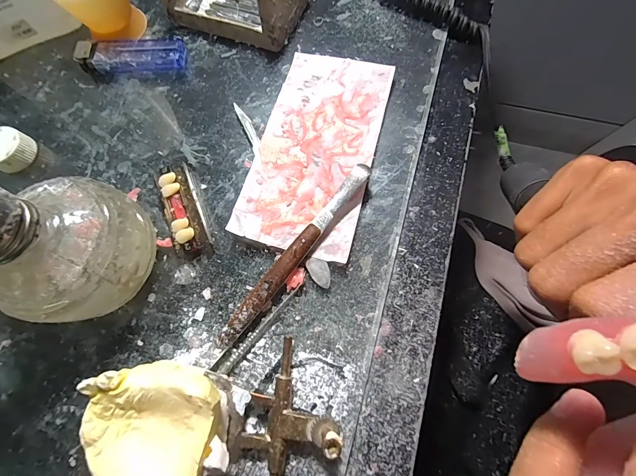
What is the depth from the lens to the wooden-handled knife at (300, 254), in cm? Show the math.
Edge pixels: (367, 166), (220, 347)
Physical size parallel to the image plane ≈ 13.7 cm
Size in pixels = √((367 − 220)² + (347 − 166)²) = 233 px
Focal length ≈ 320 px
Distance = focal length × physical size ÷ size in pixels = 320 × 13.7 ÷ 233 = 18.8 cm
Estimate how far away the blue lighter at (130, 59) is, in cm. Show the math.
Edge pixels: (73, 57), (187, 56)
Physical size parallel to the image plane ≈ 8.7 cm
Size in pixels = √((187 − 73)² + (57 − 56)²) = 114 px
Distance = focal length × physical size ÷ size in pixels = 320 × 8.7 ÷ 114 = 24.4 cm
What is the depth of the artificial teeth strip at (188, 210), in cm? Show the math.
Edge pixels: (171, 169), (195, 257)
Physical size parallel to the image plane ≈ 5.8 cm
Size in pixels = √((195 − 171)² + (257 − 169)²) = 91 px
Distance = focal length × physical size ÷ size in pixels = 320 × 5.8 ÷ 91 = 20.4 cm
